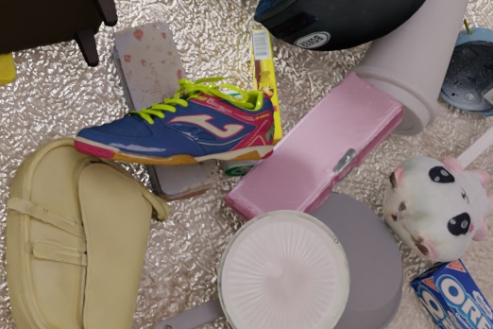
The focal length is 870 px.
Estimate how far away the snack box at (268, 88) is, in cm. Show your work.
Edge pixels: (259, 29), (273, 141)
Physical size parallel to the image plane ≈ 14.4 cm
Size in the image = √((273 - 259)² + (141 - 29)²) = 113 px
Depth = focal length · physical size / size in the image = 870 · 14.4 / 113 = 110.9 cm
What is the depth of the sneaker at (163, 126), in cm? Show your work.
Edge pixels: (74, 137), (274, 122)
Physical size parallel to the image plane ≈ 22.1 cm
Size in the image = √((274 - 74)² + (137 - 122)²) = 201 px
Depth = focal length · physical size / size in the image = 870 · 22.1 / 201 = 95.7 cm
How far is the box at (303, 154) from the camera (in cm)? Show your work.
Edge pixels: (375, 86), (242, 219)
Physical size parallel to the image plane ≈ 22.4 cm
Size in the image = √((375 - 242)² + (219 - 86)²) = 188 px
Depth = focal length · physical size / size in the image = 870 · 22.4 / 188 = 103.7 cm
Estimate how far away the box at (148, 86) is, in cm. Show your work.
Edge pixels: (140, 25), (190, 197)
Physical size parallel to the image plane ≈ 21.6 cm
Size in the image = √((190 - 140)² + (197 - 25)²) = 179 px
Depth = focal length · physical size / size in the image = 870 · 21.6 / 179 = 105.0 cm
